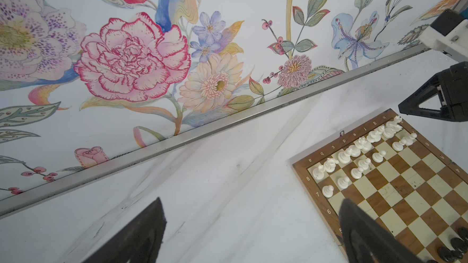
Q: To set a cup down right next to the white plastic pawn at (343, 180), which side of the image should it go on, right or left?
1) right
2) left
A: 1)
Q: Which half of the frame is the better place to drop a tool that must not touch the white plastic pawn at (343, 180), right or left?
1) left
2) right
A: 1)
